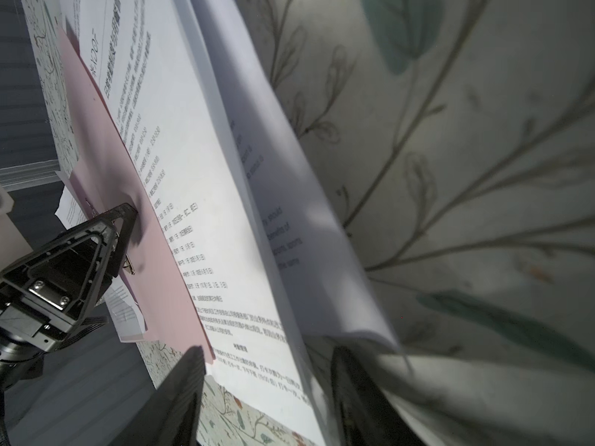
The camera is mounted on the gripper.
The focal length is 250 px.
1. Is the spot at pixel (101, 90) or the spot at pixel (277, 28) the nearer one?
a: the spot at pixel (277, 28)
b: the spot at pixel (101, 90)
a
2. I'd like to know which is nearer the camera: the spot at pixel (302, 104) or the spot at pixel (255, 406).
a: the spot at pixel (302, 104)
b: the spot at pixel (255, 406)
a
3. Depth estimate for the spot at pixel (355, 74), please.
a: 55 centimeters
b: 27 centimeters
c: 6 centimeters
d: 13 centimeters
c
4. what depth is the spot at pixel (207, 411) at
a: 15 centimeters
b: 31 centimeters
b
5. need distance the spot at pixel (207, 411) to the spot at pixel (302, 104)
a: 68 centimeters
b: 37 centimeters
c: 20 centimeters
d: 11 centimeters
b
6. Range to the spot at pixel (327, 147)?
a: 5 centimeters
b: 8 centimeters
b
